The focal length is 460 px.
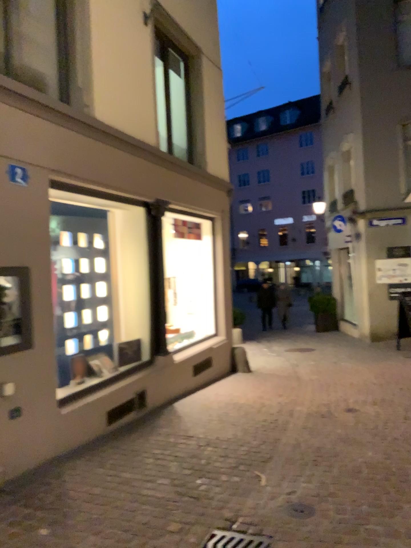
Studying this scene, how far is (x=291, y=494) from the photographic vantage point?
3133 millimetres

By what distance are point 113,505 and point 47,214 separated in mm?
2280

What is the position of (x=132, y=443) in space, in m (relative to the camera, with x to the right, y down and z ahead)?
(-0.66, 1.61, 4.20)

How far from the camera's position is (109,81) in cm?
473

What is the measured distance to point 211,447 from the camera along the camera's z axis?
13.4 ft

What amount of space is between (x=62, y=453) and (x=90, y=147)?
9.15ft

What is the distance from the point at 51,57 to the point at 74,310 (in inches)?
98.3

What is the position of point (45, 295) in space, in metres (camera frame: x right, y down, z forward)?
(-1.31, 0.23, 3.75)

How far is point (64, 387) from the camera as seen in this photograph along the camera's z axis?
4621mm

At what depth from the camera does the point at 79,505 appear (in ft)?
9.91

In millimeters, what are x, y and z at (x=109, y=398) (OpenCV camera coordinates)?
(-967, 1319, 4633)

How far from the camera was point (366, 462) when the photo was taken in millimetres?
3629

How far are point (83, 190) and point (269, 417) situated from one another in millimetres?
3088

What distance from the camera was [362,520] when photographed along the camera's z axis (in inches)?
109

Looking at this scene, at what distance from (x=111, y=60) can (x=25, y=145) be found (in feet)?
5.63

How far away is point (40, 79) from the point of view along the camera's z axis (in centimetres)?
419

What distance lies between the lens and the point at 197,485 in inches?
129
